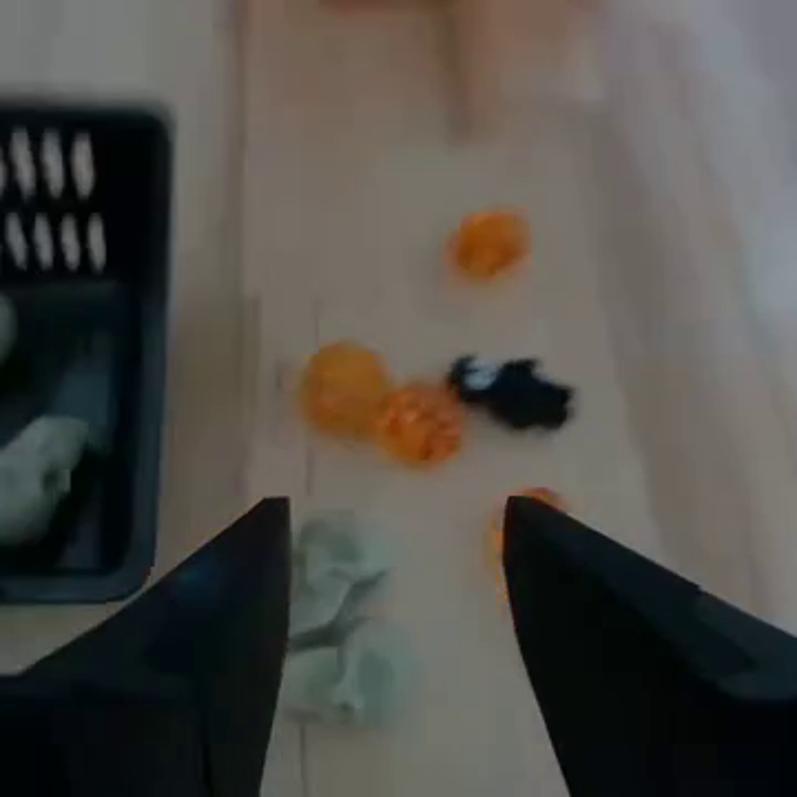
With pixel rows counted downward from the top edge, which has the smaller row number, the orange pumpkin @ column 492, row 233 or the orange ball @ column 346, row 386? the orange pumpkin
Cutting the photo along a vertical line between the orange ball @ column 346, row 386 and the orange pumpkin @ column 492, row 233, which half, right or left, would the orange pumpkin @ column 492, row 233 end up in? right
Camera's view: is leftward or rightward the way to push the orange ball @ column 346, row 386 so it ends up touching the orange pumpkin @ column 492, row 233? rightward
